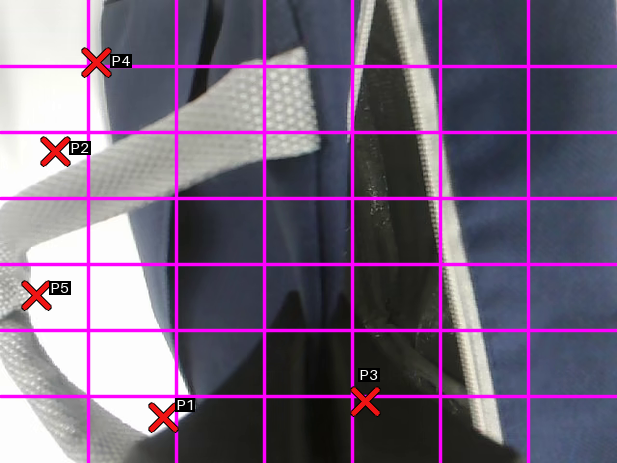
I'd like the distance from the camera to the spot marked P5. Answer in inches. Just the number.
11.0
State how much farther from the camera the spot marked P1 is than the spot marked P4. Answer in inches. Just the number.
1.7
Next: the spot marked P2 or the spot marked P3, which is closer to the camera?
spot marked P3
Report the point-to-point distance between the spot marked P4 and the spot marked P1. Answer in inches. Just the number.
8.9
